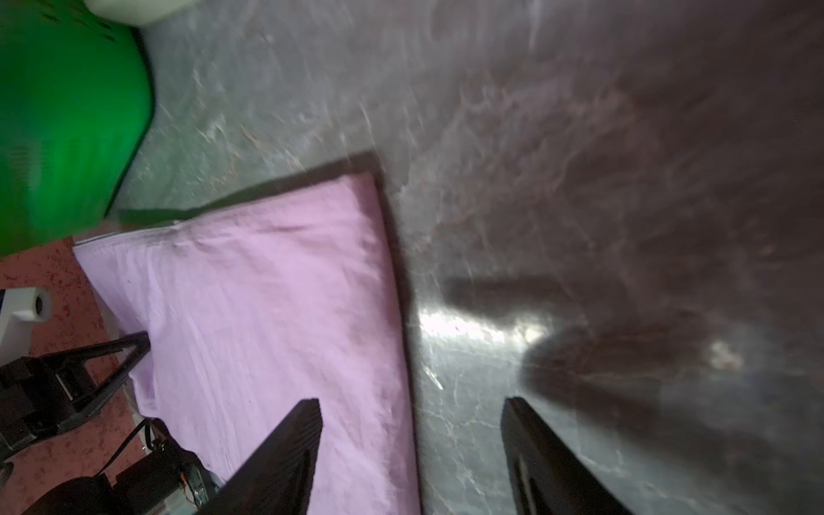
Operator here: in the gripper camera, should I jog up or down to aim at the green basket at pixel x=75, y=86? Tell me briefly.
Up, in the image.

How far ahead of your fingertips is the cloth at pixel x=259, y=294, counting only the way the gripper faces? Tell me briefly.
Approx. 8 centimeters.

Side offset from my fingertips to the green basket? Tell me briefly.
20 centimeters left.

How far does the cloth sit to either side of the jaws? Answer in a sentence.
It comes to 9 centimeters left.

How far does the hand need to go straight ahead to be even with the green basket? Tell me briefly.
13 centimeters along the approach axis.

